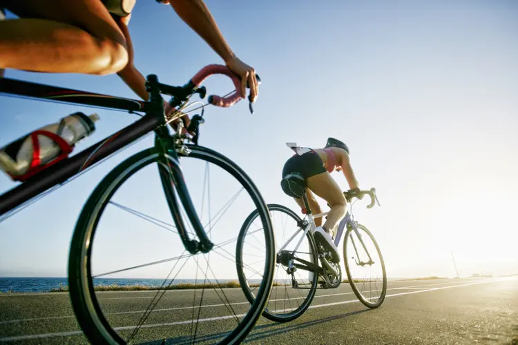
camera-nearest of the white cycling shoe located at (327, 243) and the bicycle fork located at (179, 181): the bicycle fork
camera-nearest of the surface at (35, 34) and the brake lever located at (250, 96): the surface at (35, 34)
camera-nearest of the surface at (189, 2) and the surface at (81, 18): the surface at (81, 18)
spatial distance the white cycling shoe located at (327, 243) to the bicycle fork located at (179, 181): 46in
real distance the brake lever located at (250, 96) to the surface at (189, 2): 11in
